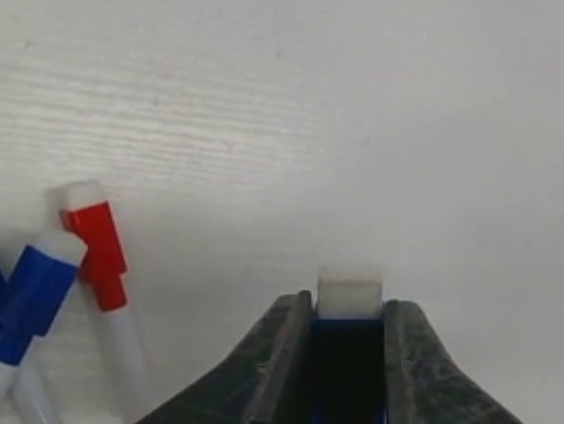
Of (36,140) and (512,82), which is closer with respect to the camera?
(36,140)

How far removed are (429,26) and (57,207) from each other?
16.6cm

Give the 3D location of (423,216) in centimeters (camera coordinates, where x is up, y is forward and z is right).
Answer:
(-0.2, 33.5, 5.9)

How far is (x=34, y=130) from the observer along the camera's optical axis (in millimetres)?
260

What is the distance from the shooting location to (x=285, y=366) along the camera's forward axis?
108 mm

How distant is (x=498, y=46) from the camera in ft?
1.16

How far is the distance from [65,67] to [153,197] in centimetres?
4.9

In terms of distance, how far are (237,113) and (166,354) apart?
0.09 meters

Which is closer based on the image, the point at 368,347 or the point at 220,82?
the point at 368,347

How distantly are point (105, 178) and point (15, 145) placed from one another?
0.095 feet

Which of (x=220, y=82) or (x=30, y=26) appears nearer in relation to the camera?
(x=30, y=26)

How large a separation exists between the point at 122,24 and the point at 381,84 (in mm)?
104

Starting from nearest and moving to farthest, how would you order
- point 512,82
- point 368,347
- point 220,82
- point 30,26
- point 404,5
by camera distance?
point 368,347 < point 30,26 < point 220,82 < point 404,5 < point 512,82

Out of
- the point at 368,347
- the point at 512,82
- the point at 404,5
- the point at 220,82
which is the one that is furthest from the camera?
the point at 512,82

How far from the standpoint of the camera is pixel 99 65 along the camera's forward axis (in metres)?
0.27

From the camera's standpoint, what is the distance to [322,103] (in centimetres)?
31.0

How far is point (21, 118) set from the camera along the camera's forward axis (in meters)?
0.26

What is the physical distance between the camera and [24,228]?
0.850ft

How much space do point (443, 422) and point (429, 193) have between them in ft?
0.84

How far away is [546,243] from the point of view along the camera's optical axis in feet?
1.22

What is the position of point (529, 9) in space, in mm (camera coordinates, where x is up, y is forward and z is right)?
(92, 362, 112)

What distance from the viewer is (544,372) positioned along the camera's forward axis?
374mm

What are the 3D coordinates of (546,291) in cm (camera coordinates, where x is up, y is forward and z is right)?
(-3.7, 37.3, 12.5)
